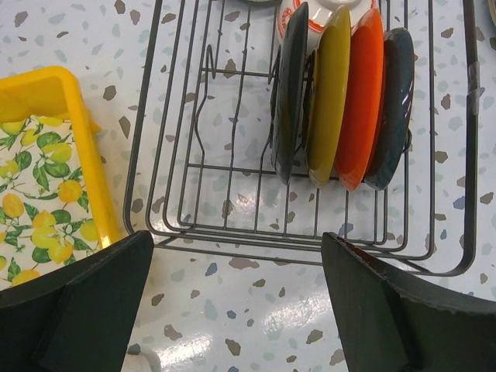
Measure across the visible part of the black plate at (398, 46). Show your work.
Real size ~ 12.8 cm
Edges: (382, 189), (403, 28)
Apparent size = sqrt((403 - 382)**2 + (189 - 28)**2) = 162 px
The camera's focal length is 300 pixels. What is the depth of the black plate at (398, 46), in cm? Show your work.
Distance from the camera = focal length * real size / apparent size = 300 * 12.8 / 162 = 23.7 cm
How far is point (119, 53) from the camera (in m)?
0.351
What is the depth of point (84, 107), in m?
0.282
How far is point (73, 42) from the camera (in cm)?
35.1
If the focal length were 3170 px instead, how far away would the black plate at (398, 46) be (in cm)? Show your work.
Distance from the camera = focal length * real size / apparent size = 3170 * 12.8 / 162 = 250.5 cm
